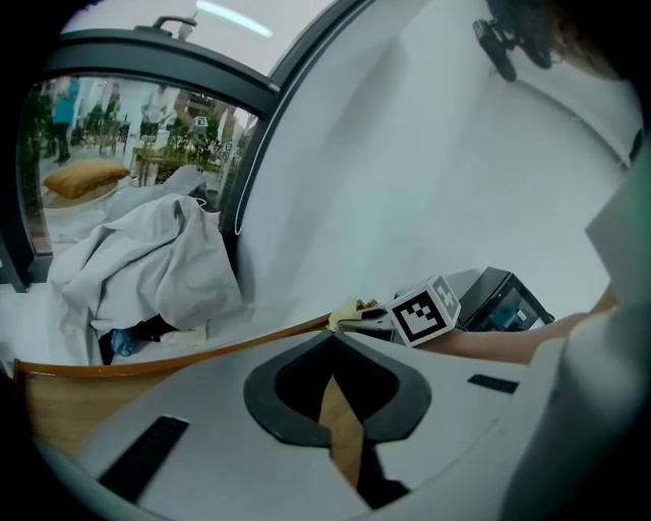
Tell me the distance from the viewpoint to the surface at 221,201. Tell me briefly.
58.1 cm.
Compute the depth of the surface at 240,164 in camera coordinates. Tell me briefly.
About 44.8 cm from the camera.
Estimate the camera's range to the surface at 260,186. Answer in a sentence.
I'd say 40.5 cm.
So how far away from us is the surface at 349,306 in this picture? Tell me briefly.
29.3 cm or so.
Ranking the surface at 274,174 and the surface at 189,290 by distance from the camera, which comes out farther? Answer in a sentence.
It's the surface at 274,174.
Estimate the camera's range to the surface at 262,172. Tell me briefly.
Maybe 39.9 cm.
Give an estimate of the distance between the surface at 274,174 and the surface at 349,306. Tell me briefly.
~37.4 cm
